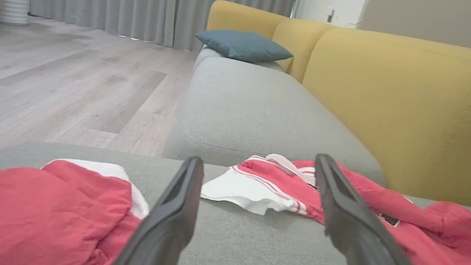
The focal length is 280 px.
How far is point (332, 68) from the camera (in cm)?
128.6
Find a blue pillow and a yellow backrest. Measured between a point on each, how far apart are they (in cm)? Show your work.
Blue pillow: pixel (242, 45), depth ≈ 165.6 cm
Yellow backrest: pixel (436, 103), depth ≈ 67.3 cm
Offset across the image ≈ 69.6 cm
Depth offset = 165.6 - 67.3 = 98.3 cm
Straight-line distance = sqrt(offset across the image^2 + depth offset^2) = sqrt(69.6^2 + 98.3^2) = 120.4 cm
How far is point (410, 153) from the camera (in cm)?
71.9
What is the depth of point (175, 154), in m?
0.64
